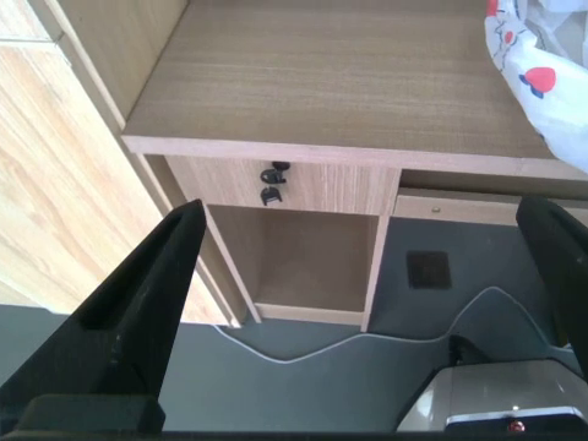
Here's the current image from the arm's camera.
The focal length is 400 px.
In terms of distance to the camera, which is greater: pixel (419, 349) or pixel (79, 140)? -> pixel (419, 349)
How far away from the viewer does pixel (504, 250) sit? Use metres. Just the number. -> 1.121
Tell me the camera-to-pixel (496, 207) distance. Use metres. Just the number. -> 0.508
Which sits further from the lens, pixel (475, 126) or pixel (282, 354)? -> pixel (282, 354)
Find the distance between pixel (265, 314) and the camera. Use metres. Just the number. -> 1.036
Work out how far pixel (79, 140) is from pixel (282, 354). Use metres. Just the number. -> 0.724
